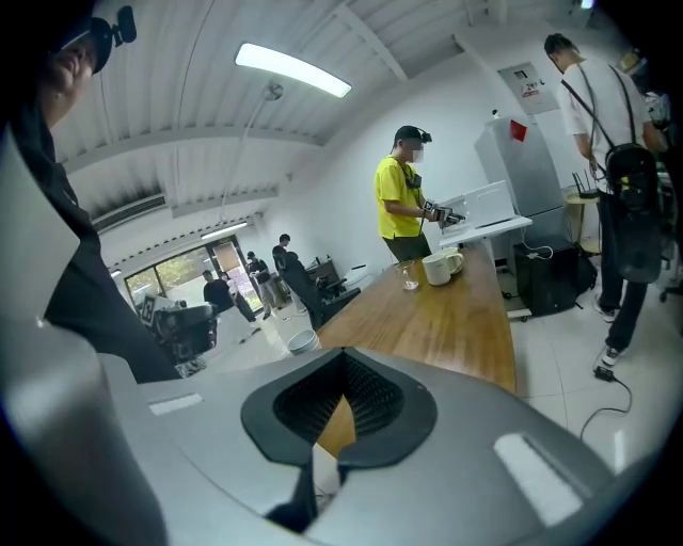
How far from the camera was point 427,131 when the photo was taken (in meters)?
1.409

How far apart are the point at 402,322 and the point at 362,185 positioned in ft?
7.504

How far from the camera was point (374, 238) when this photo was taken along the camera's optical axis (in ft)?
8.150

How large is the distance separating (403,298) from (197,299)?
15.940 ft

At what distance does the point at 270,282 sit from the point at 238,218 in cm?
212.6

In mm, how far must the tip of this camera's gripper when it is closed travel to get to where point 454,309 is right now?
399

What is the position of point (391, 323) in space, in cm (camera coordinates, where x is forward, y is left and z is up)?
(44.7, -13.5, -16.3)

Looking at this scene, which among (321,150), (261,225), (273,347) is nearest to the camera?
(273,347)

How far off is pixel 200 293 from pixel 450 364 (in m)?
5.031

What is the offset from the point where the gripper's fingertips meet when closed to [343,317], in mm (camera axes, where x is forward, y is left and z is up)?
(517, 0, -142)

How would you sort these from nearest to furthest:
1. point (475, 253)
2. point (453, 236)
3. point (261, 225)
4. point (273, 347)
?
point (475, 253)
point (453, 236)
point (273, 347)
point (261, 225)

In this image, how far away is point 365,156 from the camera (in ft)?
6.605

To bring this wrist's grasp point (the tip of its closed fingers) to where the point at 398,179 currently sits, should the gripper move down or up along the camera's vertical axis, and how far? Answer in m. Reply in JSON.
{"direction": "up", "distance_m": 0.624}

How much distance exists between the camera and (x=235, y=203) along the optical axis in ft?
9.185

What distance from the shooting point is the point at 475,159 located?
48.37 inches

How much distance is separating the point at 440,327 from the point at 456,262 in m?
0.297

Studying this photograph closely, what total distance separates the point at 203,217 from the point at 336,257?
10.355 ft

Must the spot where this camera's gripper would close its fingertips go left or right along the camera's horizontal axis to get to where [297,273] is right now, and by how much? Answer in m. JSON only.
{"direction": "left", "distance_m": 0.441}

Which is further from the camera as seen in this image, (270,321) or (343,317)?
(270,321)

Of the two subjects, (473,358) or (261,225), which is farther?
(261,225)

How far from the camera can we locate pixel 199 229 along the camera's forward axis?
3.149 m

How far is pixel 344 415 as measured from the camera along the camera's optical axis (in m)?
0.224

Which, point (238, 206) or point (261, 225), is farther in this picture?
point (261, 225)

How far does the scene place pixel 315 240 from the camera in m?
3.355

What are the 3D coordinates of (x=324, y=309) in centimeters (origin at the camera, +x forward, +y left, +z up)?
(134.9, 17.2, -35.7)

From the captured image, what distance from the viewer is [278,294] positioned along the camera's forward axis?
3895 millimetres

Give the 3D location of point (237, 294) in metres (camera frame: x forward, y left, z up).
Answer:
(3.339, 2.524, -0.625)
